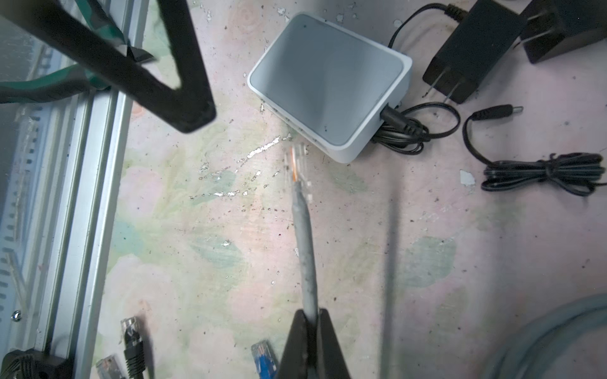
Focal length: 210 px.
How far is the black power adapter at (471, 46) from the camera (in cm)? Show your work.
Actual span ≈ 3.3 cm
Opposite edges: (452, 32), (494, 64)
Span in pixels = √((494 - 452)² + (64 - 32)²) = 53 px
Depth = focal length × actual span / span in pixels = 210 × 3.3 / 53 = 13.1 cm
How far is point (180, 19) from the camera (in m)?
0.080
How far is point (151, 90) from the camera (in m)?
0.075
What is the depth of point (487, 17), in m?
0.140
